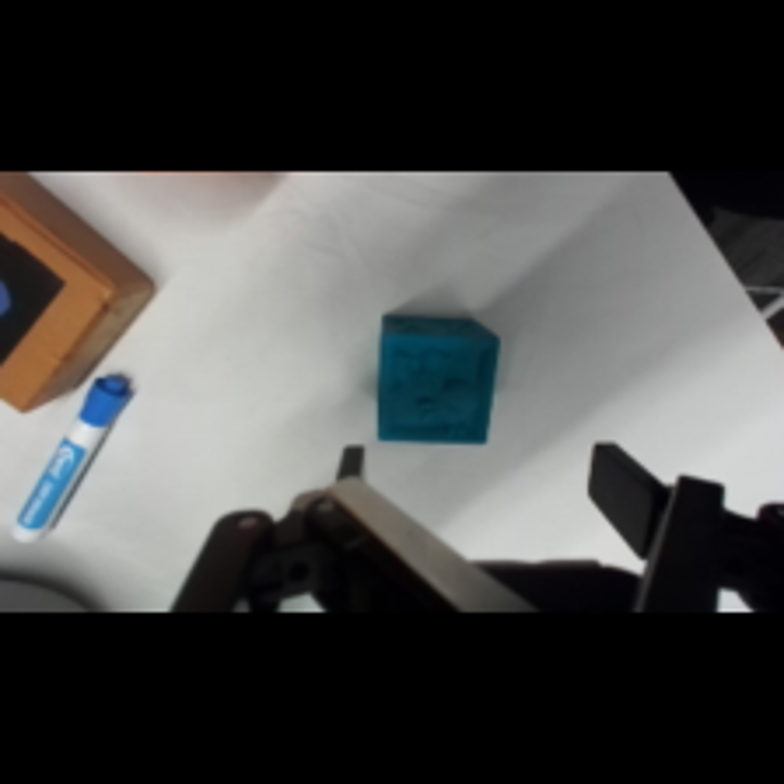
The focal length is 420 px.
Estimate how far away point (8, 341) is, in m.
0.201
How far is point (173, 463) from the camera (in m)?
0.263
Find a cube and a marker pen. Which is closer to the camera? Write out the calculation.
Cube: pixel (439, 379), depth ≈ 20.0 cm
Marker pen: pixel (75, 453), depth ≈ 24.4 cm
Compare the depths: 20.0 < 24.4
Closer to the camera: cube
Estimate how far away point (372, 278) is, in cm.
23.4
